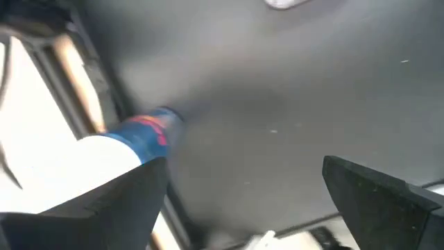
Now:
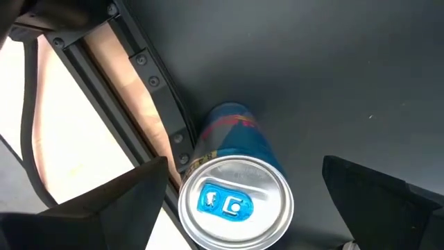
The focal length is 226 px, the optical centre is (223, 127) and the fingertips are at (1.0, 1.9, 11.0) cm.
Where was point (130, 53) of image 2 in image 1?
[83, 61]
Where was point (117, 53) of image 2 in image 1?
[75, 58]
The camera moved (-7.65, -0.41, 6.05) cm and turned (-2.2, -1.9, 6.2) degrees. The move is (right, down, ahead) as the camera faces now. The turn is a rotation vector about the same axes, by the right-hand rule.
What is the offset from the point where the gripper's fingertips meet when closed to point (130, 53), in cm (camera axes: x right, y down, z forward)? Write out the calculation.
Same point in image 1: (83, 61)
Lens distortion: small
With the camera's turn undone = (83, 61) rotated by (2.2, 1.9, -6.2) degrees = (85, 68)
Disparity in x = 85 - 130 = -45 px
Pixels from centre = 85 - 223 = -138 px
Depth = (focal length · move right - pixels from centre · move ahead) / disparity = (226 · (-7.65) - (-138) · 6.05) / (-45) = (-1728.9 - (-834.9)) / (-45) = -894 / (-45) = 19.9 cm
Right of the camera = (x - centre x) · depth / focal length = (130 - 223) · 19.9 / 226 = -8.2 cm
Down from the camera = (y - centre y) · depth / focal length = (53 - 127) · 19.9 / 226 = -6.5 cm
Offset = (right, down, depth) - fingertips = (-8.2, -6.5, 19.9) - (1.0, 1.9, 11.0) = (-9.2, -8.4, 8.9) cm
If I closed now, would that point be between the fingertips? no
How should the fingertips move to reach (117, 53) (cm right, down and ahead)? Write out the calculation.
Same point in image 1: (75, 58)
Lens distortion: small
With the camera's turn undone = (75, 58) rotated by (2.2, 1.9, -6.2) degrees = (77, 66)
Disparity in x = 77 - 117 = -40 px
Pixels from centre = 77 - 223 = -146 px
Depth = (focal length · move right - pixels from centre · move ahead) / disparity = (226 · (-7.65) - (-146) · 6.05) / (-40) = (-1728.9 - (-883.3)) / (-40) = -845.6 / (-40) = 21.1 cm
Right of the camera ≈ -10.1 cm
Down from the camera ≈ -7.1 cm
Offset = (right, down, depth) - fingertips = (-10.1, -7.1, 21.1) - (1.0, 1.9, 11.0) = (-11.1, -9.0, 10.1) cm
If I closed now, would that point be between the fingertips? no
